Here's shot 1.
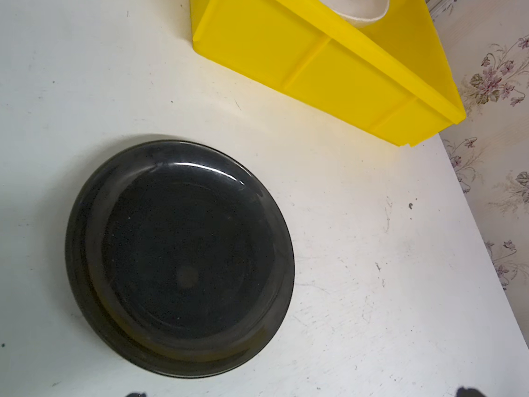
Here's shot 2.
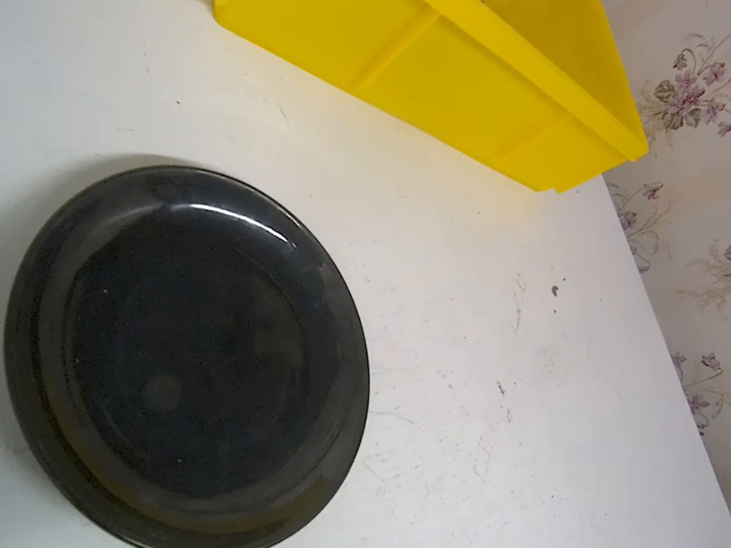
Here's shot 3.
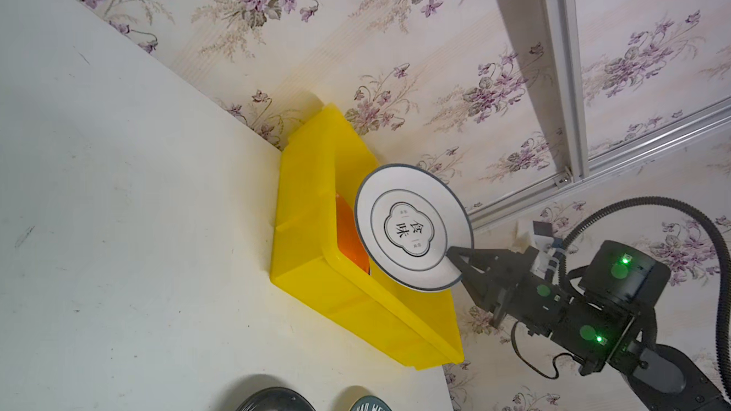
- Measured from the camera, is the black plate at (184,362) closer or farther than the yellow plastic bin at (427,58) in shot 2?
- Closer
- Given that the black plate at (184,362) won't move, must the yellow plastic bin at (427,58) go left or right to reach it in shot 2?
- Left
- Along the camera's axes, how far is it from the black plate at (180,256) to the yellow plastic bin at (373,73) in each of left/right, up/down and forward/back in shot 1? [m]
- 0.156 m right; 0.170 m up; 0.118 m forward
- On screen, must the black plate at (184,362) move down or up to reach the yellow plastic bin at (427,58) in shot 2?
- Up
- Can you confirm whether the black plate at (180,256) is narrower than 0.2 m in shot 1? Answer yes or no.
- Yes
